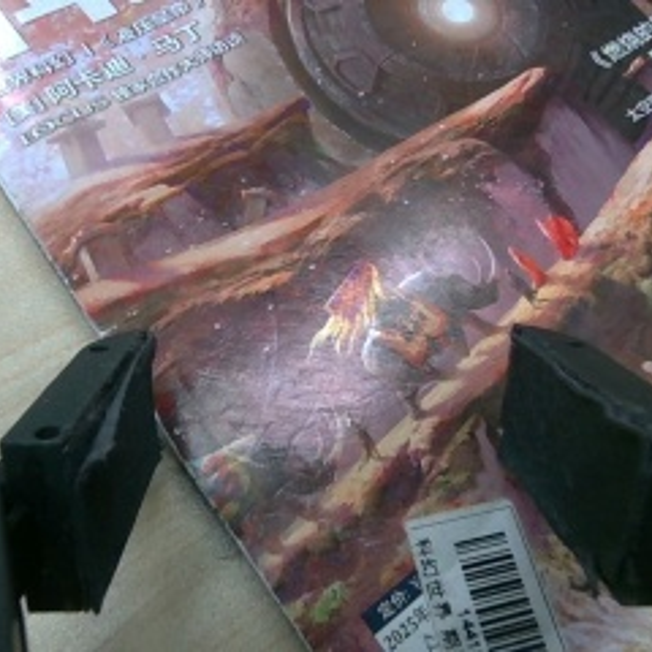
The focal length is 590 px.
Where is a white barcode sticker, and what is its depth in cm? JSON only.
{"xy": [490, 615], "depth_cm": 9.9}
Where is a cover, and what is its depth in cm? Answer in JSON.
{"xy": [327, 183], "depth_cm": 13.2}
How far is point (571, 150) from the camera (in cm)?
13.5
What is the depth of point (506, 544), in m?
0.095
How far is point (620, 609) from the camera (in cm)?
8.6
